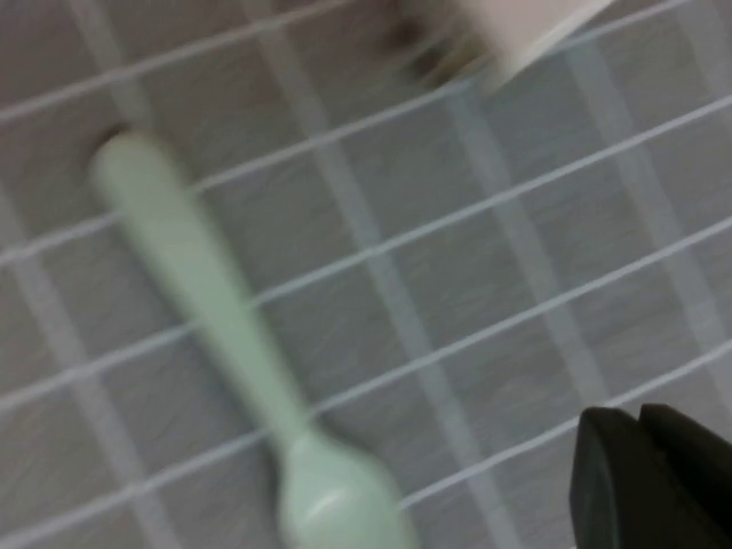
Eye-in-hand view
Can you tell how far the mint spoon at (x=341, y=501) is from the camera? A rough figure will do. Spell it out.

two hundred twenty-two millimetres

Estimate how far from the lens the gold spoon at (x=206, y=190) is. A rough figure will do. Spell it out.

not in this picture

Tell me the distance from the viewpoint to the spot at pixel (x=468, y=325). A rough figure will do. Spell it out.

two hundred thirty-two millimetres

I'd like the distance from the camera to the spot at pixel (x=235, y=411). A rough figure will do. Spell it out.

two hundred nineteen millimetres

